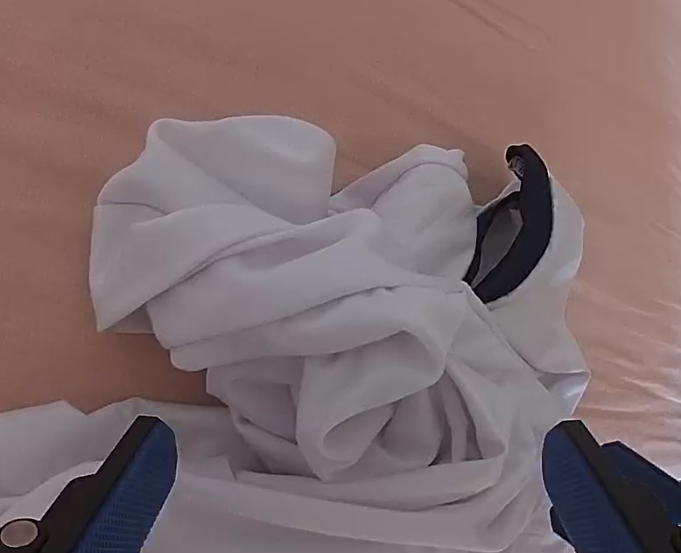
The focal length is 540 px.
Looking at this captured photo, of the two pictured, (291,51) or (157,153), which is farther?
(291,51)

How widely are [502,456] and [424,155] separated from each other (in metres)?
0.110

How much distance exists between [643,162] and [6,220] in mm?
372

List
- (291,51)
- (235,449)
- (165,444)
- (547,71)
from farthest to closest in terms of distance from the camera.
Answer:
(547,71) → (291,51) → (235,449) → (165,444)

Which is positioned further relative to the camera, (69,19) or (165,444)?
(69,19)

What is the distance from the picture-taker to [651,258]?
0.326m

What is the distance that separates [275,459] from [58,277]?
0.301 ft

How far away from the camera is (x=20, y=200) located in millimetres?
155

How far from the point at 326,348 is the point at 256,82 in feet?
0.370

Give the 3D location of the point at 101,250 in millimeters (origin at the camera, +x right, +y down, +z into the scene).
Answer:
(-72, -8, 153)

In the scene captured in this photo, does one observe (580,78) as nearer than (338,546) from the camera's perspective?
No

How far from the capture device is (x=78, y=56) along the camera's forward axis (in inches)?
6.46

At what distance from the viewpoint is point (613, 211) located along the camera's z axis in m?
0.305

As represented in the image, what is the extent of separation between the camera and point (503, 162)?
25.8 centimetres

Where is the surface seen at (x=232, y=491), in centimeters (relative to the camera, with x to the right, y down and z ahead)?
(-3.0, 5.9, 13.8)

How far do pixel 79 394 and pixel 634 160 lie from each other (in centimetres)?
34.8

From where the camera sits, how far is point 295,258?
0.470 ft

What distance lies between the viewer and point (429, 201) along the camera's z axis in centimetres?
18.4

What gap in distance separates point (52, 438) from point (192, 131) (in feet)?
0.335

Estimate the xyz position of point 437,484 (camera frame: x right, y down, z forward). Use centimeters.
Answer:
(2.9, 6.4, 15.5)

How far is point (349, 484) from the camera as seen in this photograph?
0.151m

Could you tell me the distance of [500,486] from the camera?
0.539ft

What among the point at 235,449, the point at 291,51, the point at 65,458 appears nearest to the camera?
the point at 65,458
